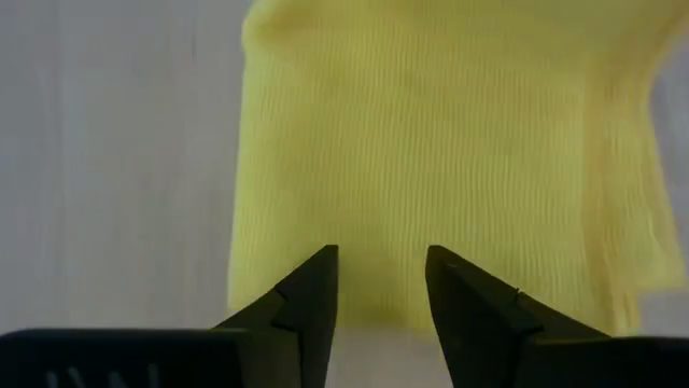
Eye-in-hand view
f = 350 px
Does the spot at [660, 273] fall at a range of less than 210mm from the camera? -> Yes.
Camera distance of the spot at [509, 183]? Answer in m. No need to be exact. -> It's 0.12m away.
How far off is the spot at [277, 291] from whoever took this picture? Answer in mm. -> Close to 70mm.
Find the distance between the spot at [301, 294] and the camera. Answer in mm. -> 69mm or so.
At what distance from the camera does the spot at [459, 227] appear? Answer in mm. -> It's about 123mm away.
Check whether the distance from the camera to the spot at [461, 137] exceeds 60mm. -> Yes.
